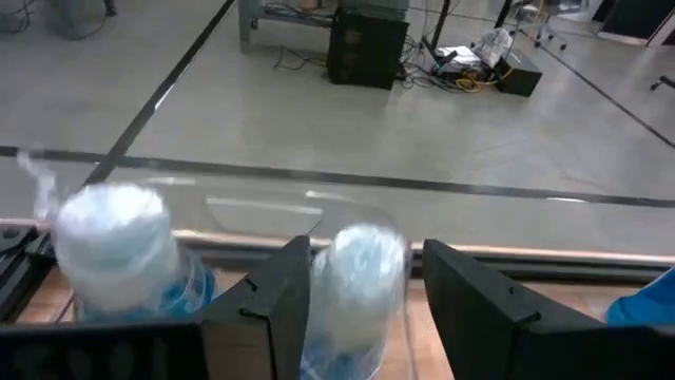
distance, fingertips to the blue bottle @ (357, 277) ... 0.4 in.
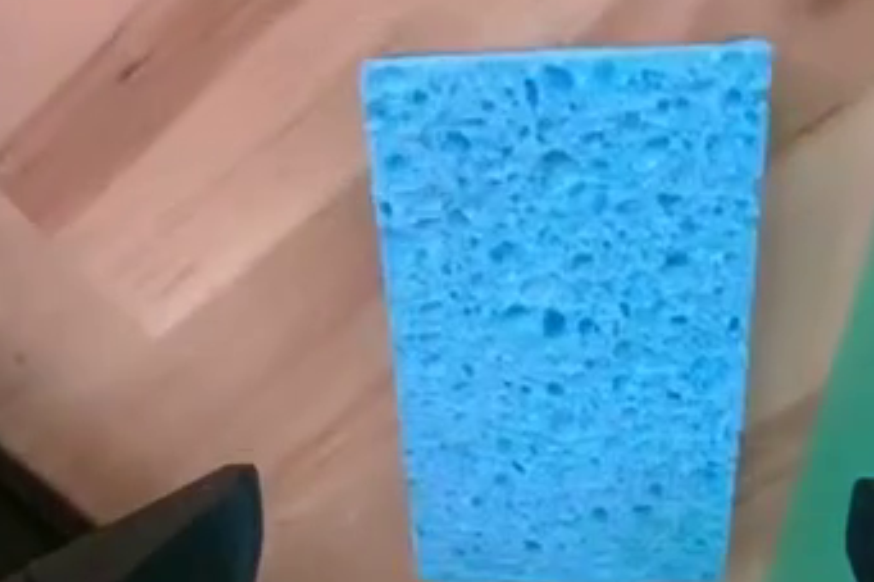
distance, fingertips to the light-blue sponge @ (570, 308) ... 1.7 in.
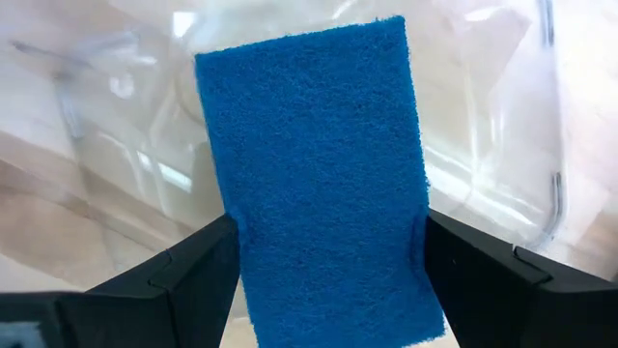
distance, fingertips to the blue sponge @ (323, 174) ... 1.0 in.
